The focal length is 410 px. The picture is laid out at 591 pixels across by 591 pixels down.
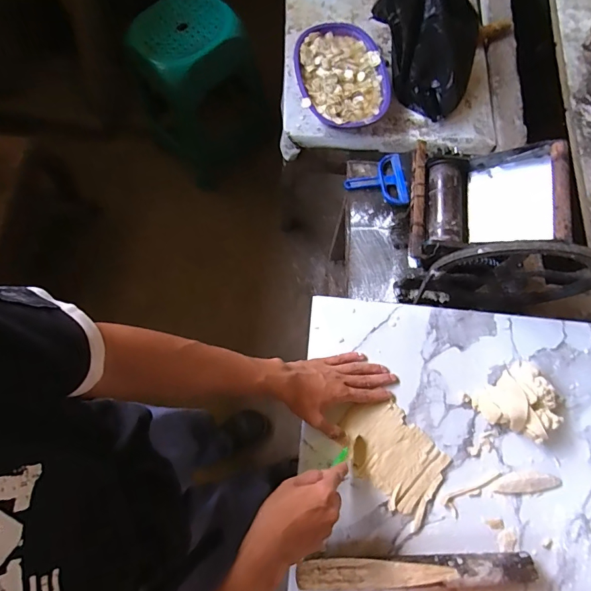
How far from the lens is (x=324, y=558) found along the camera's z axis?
535 millimetres

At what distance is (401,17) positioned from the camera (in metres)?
0.912

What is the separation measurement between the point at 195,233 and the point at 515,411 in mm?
1510

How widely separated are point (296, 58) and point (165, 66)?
1.423 feet

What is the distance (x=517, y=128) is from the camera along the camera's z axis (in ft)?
3.451

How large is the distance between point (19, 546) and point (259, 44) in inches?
55.25

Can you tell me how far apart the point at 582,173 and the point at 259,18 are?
39.43 inches

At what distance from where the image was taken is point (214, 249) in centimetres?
184.0

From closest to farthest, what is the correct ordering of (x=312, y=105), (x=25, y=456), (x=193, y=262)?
(x=25, y=456), (x=312, y=105), (x=193, y=262)

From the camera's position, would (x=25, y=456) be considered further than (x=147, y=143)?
No

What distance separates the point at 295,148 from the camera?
1082 mm

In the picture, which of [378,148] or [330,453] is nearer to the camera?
[330,453]

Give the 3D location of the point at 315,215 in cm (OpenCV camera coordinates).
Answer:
(8.5, -33.6, 170.7)

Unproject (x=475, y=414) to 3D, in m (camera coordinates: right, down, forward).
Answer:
(0.270, 0.179, 0.610)

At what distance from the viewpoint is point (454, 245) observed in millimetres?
663

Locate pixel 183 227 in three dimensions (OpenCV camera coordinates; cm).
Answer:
(-49.2, -29.9, 179.0)

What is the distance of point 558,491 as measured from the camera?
1.918 ft

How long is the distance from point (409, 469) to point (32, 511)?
1.524 ft

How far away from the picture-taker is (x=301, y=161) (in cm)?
112.6

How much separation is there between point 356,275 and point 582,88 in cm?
80.7

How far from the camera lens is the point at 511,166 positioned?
0.707 meters

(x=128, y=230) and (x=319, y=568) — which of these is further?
(x=128, y=230)

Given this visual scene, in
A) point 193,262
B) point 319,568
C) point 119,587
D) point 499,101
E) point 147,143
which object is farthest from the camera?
point 193,262
